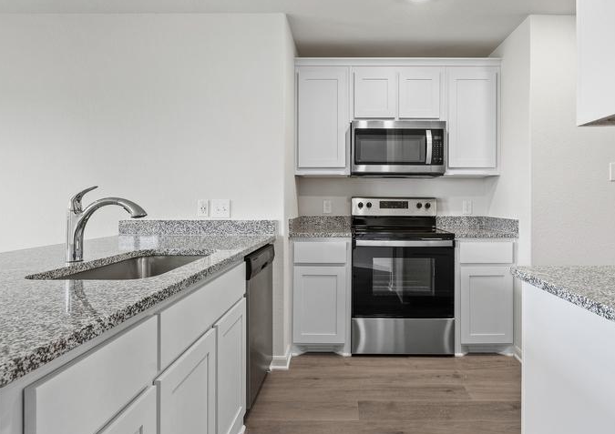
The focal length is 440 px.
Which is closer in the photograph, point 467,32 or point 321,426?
point 321,426

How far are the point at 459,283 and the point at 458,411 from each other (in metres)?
1.02

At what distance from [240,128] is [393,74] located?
1305 millimetres

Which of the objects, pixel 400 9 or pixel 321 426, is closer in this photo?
pixel 321 426

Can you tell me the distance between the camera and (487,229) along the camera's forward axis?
3522mm

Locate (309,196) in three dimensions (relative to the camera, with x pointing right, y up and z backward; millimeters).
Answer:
(22, 185, -3821)

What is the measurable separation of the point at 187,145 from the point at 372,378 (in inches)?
75.7

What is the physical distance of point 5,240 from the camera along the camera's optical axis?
3069 mm

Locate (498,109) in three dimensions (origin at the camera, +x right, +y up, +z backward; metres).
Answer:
(1.48, 0.83, -3.32)

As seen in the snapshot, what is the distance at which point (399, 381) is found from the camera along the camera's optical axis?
2.70 meters

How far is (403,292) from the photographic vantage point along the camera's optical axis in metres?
3.11

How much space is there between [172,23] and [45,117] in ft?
3.50

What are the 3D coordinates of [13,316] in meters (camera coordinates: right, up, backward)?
(-0.57, -0.19, -0.89)

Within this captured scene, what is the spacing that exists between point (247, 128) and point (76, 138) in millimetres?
1150

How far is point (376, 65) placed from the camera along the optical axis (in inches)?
132

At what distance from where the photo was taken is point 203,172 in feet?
9.68

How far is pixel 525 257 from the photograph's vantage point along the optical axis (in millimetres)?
2895

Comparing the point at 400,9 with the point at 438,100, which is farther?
the point at 438,100

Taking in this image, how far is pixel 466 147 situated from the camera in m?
3.36

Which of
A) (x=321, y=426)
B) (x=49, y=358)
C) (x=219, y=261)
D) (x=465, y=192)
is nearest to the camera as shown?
(x=49, y=358)

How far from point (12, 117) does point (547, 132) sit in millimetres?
3561

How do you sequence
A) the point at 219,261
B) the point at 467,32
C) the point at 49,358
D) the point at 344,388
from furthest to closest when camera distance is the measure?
the point at 467,32, the point at 344,388, the point at 219,261, the point at 49,358

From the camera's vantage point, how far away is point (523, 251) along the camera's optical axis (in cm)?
293
